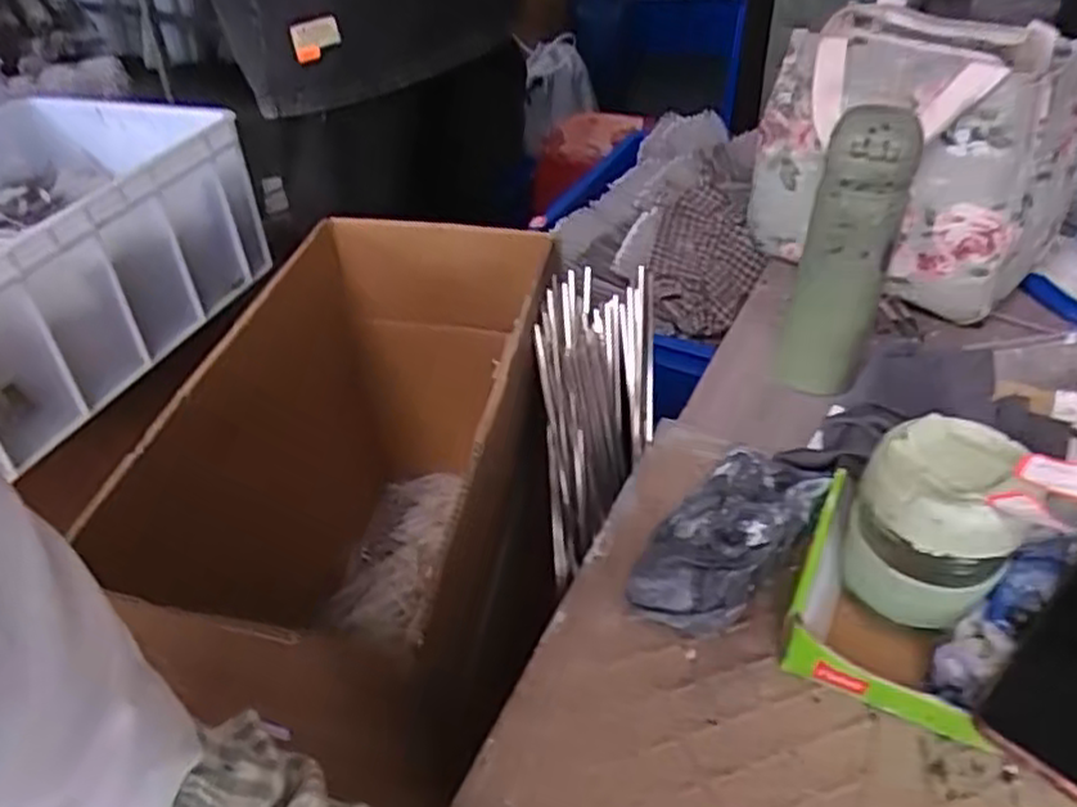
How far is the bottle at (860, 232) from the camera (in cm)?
62.2
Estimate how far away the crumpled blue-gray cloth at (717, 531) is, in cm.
50.6
